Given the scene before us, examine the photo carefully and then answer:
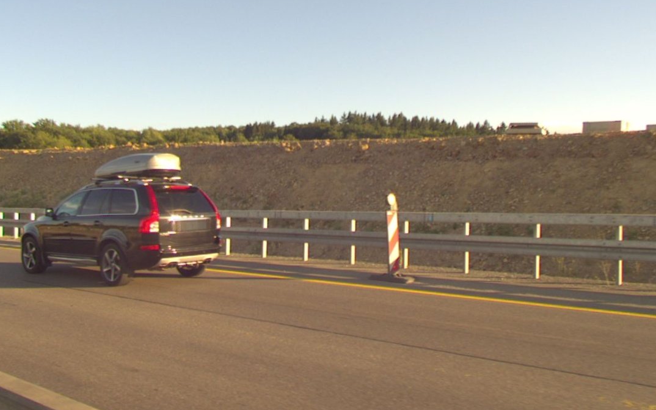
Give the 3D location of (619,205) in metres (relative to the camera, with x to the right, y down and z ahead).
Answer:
(7.61, -0.01, 16.71)

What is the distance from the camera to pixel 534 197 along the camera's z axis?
18.4 metres

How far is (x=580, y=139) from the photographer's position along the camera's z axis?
803 inches

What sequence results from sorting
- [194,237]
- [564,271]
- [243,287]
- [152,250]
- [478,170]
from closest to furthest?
[194,237], [152,250], [243,287], [564,271], [478,170]

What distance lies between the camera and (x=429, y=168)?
71.9ft

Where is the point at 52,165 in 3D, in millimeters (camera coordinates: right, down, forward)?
(-18021, -2459, 38501)

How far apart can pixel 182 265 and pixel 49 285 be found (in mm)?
3376

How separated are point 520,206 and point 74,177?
89.3 feet

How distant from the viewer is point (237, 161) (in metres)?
28.7

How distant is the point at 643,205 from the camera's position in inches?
644

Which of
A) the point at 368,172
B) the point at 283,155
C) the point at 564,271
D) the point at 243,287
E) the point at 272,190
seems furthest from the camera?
the point at 283,155

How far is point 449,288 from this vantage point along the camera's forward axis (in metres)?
10.2

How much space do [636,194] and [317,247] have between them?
8.96 metres

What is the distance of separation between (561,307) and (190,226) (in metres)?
5.23

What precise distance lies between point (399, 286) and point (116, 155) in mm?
30072

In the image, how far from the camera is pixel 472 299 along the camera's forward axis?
361 inches

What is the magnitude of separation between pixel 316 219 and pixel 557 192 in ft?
26.2

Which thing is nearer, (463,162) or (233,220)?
(233,220)

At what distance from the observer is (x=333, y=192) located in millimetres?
22959

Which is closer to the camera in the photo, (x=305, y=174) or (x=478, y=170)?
(x=478, y=170)

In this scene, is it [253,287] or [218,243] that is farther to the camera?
[253,287]

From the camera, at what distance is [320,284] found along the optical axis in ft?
35.5

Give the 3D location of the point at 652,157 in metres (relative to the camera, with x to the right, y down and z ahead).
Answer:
(8.93, -1.30, 17.65)
